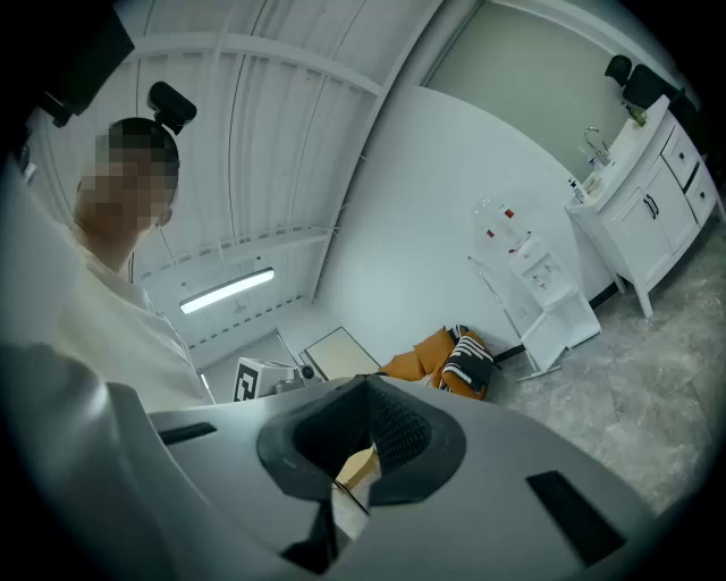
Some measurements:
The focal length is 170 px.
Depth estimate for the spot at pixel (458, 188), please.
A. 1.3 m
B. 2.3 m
A
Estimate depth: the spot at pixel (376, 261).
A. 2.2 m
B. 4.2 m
A
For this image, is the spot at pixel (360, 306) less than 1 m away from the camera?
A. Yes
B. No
B
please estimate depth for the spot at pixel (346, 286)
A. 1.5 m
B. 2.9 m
B
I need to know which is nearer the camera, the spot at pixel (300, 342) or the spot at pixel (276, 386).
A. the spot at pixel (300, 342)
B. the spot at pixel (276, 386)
B
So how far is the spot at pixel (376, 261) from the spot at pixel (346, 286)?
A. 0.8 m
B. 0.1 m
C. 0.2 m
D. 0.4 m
A
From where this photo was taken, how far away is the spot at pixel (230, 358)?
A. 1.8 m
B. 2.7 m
B
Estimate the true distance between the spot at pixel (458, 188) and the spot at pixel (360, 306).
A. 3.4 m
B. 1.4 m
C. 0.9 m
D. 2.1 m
D
